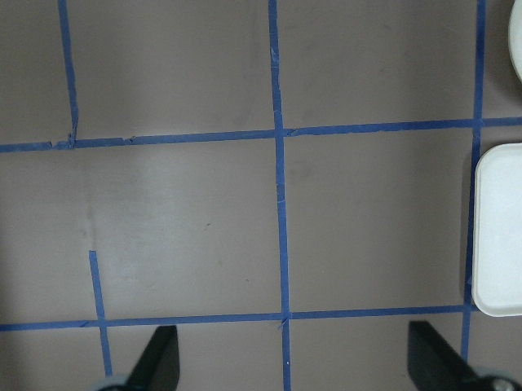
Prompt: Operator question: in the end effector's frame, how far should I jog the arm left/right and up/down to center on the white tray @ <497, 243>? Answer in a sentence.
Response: Aligning the claw with the white tray @ <497, 243> in the tool frame takes 28.6 cm right and 3.9 cm down.

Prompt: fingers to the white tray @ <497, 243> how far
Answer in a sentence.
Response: Right now, the white tray @ <497, 243> is 43.0 cm from the gripper tips.

